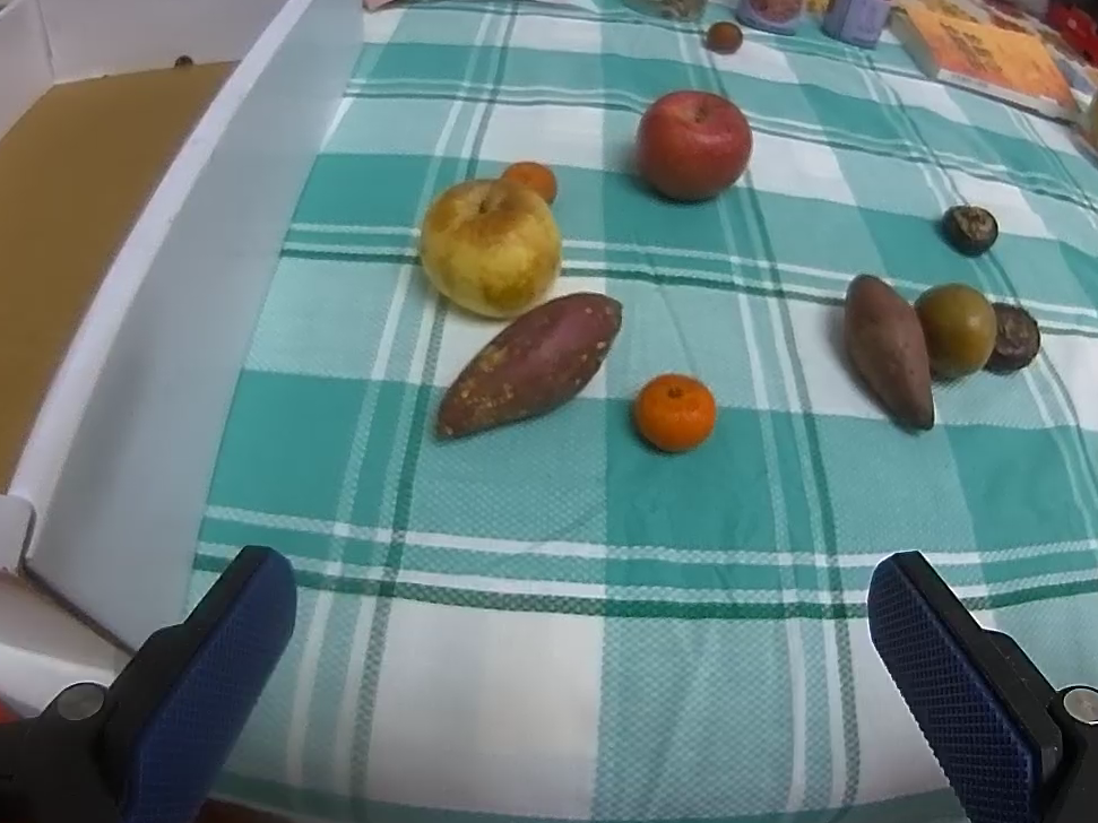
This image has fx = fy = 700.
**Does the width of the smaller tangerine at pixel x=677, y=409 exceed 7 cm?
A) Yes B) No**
B

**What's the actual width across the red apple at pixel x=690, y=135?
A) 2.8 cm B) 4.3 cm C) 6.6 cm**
C

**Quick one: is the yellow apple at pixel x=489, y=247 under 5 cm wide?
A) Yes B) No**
B

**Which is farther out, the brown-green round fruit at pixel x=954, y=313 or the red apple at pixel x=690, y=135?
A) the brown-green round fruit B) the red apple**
B

